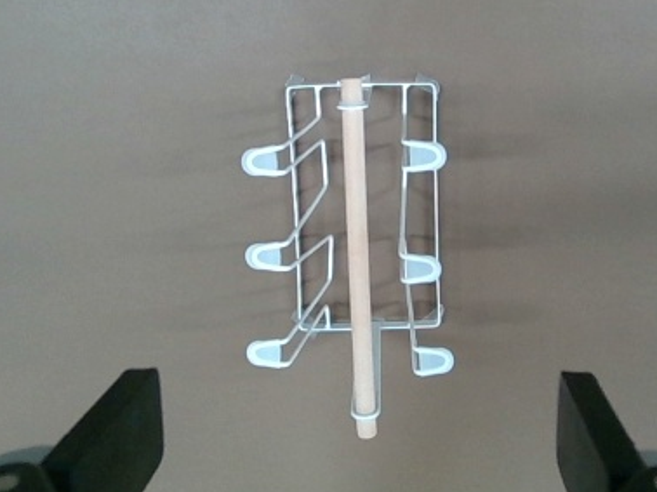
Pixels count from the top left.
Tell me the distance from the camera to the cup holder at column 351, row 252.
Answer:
448 mm
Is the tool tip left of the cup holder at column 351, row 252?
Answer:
no
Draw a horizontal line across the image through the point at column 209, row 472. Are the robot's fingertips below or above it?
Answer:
above
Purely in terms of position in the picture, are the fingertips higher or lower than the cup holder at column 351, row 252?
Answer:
lower
